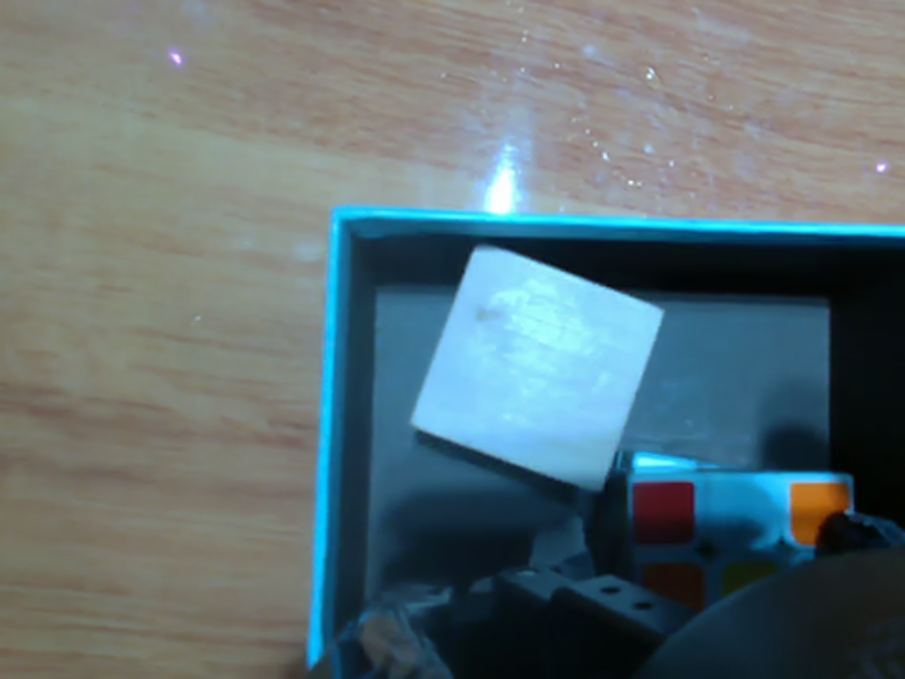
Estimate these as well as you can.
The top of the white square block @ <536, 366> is 0.062 metres above the work surface.
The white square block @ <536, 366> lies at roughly 0.202 metres from the camera.
